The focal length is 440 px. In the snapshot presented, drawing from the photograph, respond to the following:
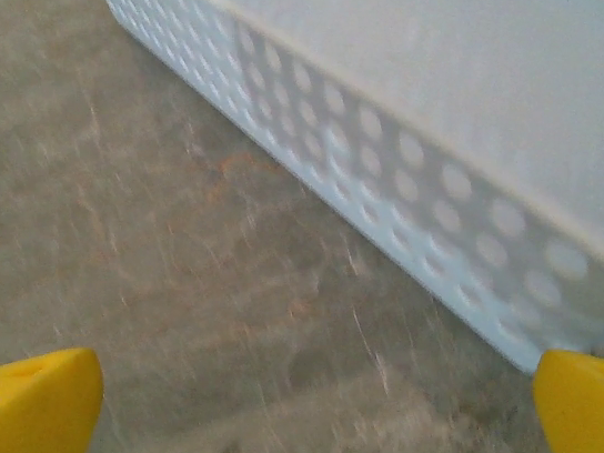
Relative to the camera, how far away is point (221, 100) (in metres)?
0.207

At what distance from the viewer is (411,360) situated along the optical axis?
0.148m

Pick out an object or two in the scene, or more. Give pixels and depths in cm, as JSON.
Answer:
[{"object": "perforated blue plastic basket", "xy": [424, 168], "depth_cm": 10.9}]

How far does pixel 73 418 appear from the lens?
87 mm

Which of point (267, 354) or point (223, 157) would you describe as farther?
point (223, 157)

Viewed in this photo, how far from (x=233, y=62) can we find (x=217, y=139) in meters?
0.060

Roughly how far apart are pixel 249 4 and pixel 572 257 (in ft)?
0.847

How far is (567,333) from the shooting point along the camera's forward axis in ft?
0.346

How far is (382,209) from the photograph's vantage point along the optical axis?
0.144 m

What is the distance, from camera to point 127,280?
17.9cm

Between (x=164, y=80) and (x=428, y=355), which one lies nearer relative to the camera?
(x=428, y=355)

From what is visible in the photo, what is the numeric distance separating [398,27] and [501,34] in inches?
2.26

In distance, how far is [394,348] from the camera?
0.151 m

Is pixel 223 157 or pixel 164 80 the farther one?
pixel 164 80

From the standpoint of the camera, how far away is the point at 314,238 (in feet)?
0.588

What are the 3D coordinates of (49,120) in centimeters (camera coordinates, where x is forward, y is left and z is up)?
(24.1, 14.0, 5.9)

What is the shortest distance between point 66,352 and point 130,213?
0.117 m

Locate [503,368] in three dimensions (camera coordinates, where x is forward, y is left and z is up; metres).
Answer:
(0.143, -0.067, -0.047)
